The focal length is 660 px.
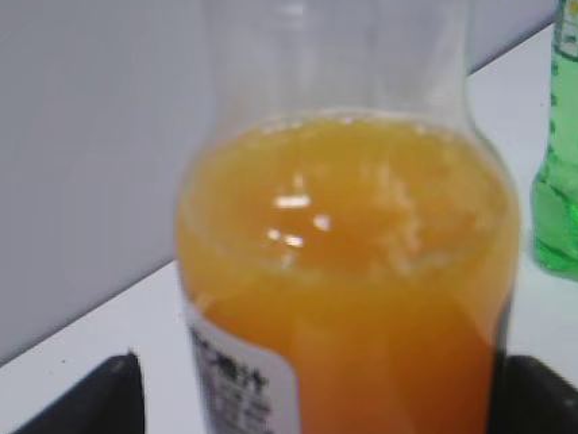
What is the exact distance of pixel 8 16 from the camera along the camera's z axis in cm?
23.1

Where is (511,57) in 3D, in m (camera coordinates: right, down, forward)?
(0.175, -0.125, 0.522)

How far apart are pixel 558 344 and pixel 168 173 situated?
18.5cm

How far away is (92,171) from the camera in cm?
27.9

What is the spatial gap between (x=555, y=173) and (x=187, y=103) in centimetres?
16.7

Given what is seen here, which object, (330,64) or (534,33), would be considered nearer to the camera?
(330,64)

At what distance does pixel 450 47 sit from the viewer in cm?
47.0

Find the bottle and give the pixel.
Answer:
(370, 368)

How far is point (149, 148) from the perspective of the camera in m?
0.300

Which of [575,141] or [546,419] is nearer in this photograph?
[546,419]

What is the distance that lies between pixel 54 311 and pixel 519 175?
0.247m

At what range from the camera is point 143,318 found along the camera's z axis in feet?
0.886

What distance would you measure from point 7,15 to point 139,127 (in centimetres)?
7.5

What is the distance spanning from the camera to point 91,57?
0.854 ft

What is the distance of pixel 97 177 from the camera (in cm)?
28.2

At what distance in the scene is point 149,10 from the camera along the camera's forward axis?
0.908 feet

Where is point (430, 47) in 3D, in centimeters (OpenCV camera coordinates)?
(9.6, -11.5, 45.2)

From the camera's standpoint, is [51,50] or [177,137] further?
[177,137]
